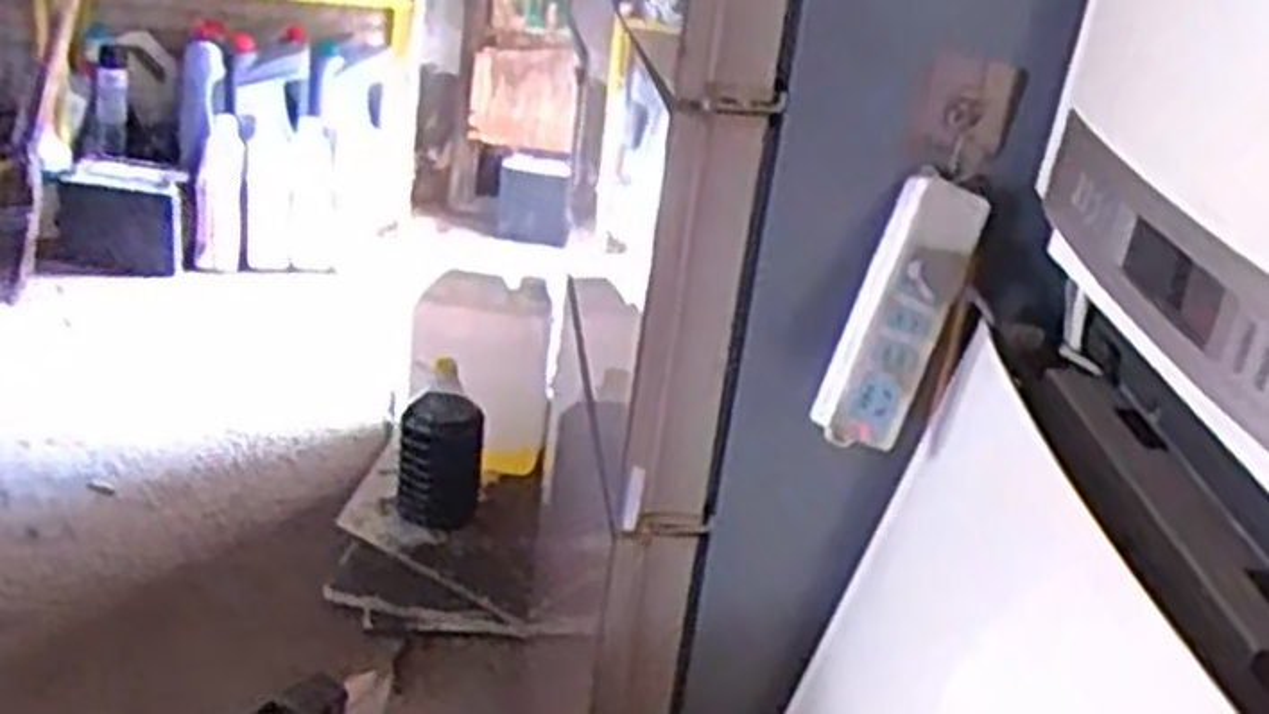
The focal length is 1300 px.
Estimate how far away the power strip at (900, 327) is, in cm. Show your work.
Edge pixels: (956, 184), (844, 446)
Physical size ≈ 19.6 cm
Size in pixels = √((956 − 844)² + (446 − 184)²) = 285 px
Depth = focal length × physical size / size in pixels = 1300 × 19.6 / 285 = 89.4 cm
